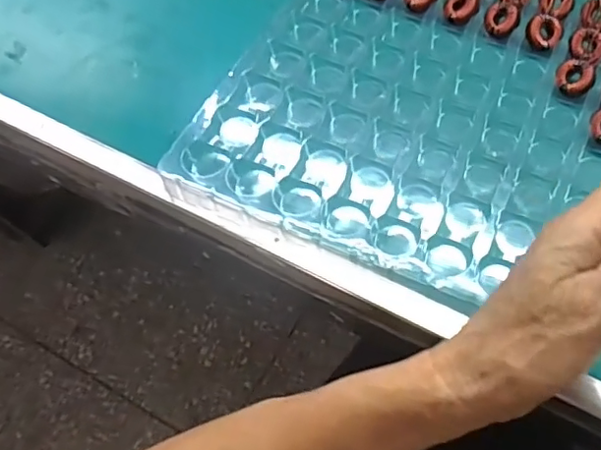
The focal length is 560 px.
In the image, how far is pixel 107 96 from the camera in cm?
44.5

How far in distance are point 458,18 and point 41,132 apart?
313 mm

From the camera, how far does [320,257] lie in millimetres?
372

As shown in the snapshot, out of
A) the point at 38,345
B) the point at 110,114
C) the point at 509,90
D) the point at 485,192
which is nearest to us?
the point at 485,192

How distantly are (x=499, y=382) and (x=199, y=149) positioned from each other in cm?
25.8

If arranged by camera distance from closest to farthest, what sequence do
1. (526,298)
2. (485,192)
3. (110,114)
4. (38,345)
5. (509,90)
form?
(526,298) < (485,192) < (509,90) < (110,114) < (38,345)

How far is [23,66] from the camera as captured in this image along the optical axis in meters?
0.472

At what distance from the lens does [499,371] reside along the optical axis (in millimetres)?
221

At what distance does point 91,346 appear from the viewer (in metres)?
1.138

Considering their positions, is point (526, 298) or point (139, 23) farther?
point (139, 23)

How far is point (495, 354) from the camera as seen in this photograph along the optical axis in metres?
0.224

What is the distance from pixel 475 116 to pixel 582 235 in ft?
0.595

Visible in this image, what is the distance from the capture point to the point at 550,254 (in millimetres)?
220

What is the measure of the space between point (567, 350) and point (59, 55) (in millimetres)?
426

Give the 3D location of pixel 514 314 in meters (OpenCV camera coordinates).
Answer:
(0.089, 0.038, 0.223)

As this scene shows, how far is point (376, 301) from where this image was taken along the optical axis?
14.16 inches

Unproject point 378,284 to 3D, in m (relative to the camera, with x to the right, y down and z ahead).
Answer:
(0.052, 0.039, 0.368)

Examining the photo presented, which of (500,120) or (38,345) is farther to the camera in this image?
(38,345)

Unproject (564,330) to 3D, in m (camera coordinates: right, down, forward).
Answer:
(0.104, 0.042, 0.209)

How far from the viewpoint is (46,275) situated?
1.212 m

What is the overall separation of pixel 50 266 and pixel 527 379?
3.763ft

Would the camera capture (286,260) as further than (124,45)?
No

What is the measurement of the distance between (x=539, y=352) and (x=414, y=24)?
29.7 centimetres
